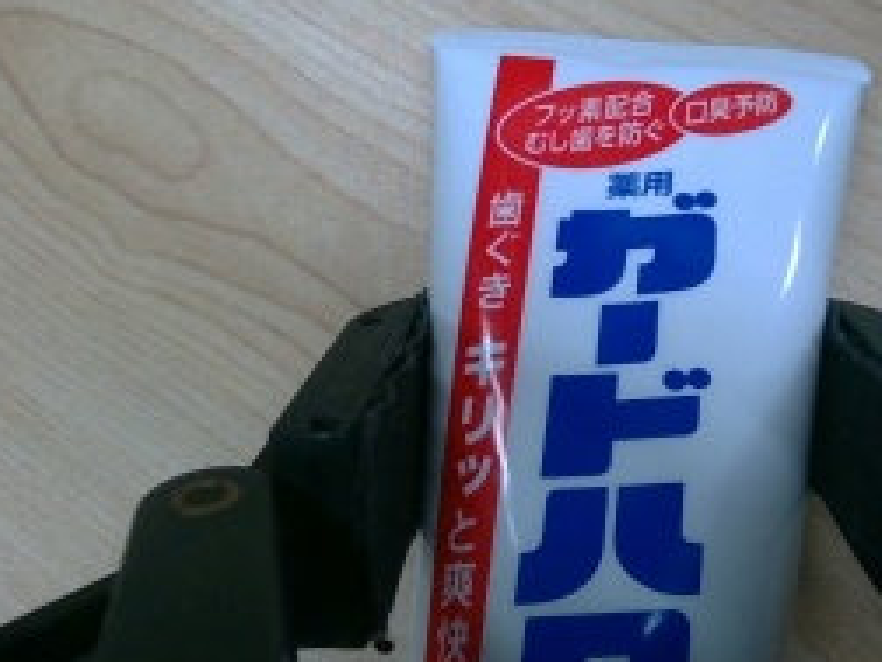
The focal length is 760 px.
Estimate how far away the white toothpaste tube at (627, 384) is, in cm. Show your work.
Physical size ≈ 4.1 cm
Opposite edges: (431, 374), (812, 395)
Apparent size = √((812 − 431)² + (395 − 374)²) = 382 px
Distance = focal length × physical size ÷ apparent size = 760 × 4.1 ÷ 382 = 8.2 cm
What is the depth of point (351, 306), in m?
0.11
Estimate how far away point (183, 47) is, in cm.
11.8
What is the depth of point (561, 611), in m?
0.09
